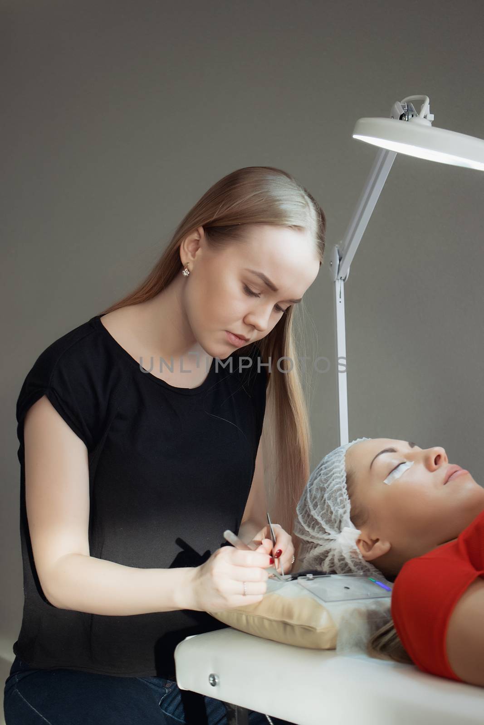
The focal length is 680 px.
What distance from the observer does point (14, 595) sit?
2928 mm

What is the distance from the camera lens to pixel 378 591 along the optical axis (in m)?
1.03

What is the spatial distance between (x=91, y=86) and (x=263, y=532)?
2.34 meters

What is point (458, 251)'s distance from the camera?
1.96 meters

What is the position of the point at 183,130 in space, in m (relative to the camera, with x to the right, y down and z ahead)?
(-0.22, -0.90, 2.62)

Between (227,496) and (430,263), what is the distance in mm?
1092

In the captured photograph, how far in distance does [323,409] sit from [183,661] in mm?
1398

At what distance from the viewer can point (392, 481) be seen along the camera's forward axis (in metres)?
1.13

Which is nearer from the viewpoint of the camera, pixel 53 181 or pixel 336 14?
pixel 336 14

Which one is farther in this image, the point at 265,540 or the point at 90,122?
the point at 90,122

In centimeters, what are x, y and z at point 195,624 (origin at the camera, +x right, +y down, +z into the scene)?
(-8, 45, 117)

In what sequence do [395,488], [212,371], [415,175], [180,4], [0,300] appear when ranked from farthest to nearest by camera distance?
[0,300]
[180,4]
[415,175]
[212,371]
[395,488]

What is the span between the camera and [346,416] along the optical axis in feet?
4.91

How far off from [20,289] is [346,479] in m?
2.24

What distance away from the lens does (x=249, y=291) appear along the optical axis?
1.13m

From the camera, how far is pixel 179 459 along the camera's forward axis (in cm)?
120

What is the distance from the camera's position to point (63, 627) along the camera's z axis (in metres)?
1.10

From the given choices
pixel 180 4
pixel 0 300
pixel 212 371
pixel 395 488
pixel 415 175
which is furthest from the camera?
pixel 0 300

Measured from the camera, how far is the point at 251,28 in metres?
2.40

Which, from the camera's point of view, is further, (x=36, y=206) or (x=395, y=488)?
(x=36, y=206)

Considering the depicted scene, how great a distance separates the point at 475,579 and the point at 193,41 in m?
2.37

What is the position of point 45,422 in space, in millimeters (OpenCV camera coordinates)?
(-305, 93, 1054)

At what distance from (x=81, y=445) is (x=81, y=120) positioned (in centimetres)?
222
